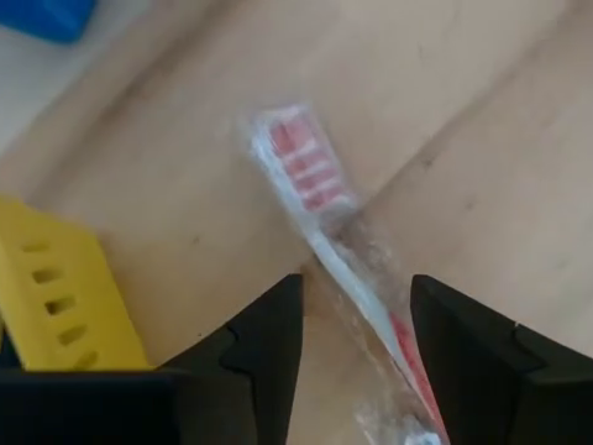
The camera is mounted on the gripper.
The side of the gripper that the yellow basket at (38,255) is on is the left.
